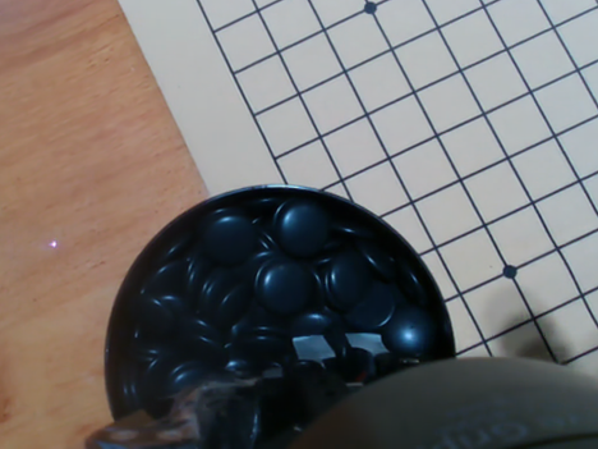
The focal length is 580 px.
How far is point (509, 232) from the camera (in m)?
0.259
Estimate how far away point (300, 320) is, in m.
0.222
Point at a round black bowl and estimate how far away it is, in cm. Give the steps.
Position in the image: (276, 265)
Endpoints: (111, 320), (419, 258)
Size in pixels = √((419 − 111)² + (320 − 258)²) = 314 px
Real size ≈ 11.9 cm
Depth = focal length × real size / size in pixels = 580 × 11.9 / 314 = 22.0 cm
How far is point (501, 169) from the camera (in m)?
0.262
